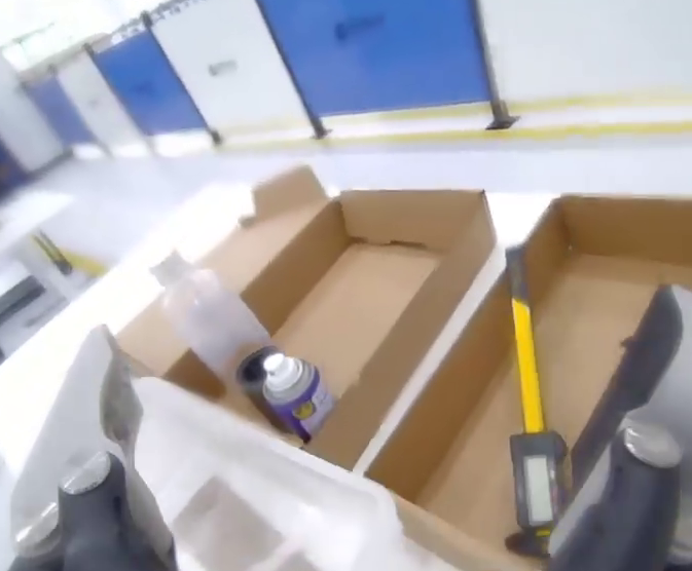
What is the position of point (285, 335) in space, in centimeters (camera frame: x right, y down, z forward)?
(-7.3, 6.0, 57.6)

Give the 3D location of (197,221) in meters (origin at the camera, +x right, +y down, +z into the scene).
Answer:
(-0.288, -0.120, 0.967)

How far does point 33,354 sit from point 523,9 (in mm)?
2328

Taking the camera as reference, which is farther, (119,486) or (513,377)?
(513,377)

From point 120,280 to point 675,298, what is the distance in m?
0.94

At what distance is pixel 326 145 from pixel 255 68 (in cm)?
87.7

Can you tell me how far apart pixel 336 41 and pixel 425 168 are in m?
1.10

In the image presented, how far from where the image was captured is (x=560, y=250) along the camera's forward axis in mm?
459

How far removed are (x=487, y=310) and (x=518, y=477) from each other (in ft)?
0.44

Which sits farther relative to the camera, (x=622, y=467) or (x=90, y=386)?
(x=90, y=386)

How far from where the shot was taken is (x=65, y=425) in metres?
0.09

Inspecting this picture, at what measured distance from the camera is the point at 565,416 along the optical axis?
35.4 centimetres

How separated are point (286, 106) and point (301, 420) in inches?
145.07

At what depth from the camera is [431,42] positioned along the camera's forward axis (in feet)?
8.61

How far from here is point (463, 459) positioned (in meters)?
0.37

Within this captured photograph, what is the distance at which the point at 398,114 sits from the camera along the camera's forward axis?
312.2 cm

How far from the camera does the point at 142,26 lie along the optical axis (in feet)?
13.51

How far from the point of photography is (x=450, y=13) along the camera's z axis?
96.30 inches

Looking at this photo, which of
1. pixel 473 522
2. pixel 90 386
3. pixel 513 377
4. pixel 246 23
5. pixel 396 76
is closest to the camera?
pixel 90 386

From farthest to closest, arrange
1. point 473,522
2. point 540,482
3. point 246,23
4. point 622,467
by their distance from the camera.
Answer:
point 246,23
point 473,522
point 540,482
point 622,467

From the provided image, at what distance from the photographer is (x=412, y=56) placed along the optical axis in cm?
275.9

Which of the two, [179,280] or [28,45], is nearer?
[179,280]

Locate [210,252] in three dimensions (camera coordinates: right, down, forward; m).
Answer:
(-0.223, -0.051, 0.812)
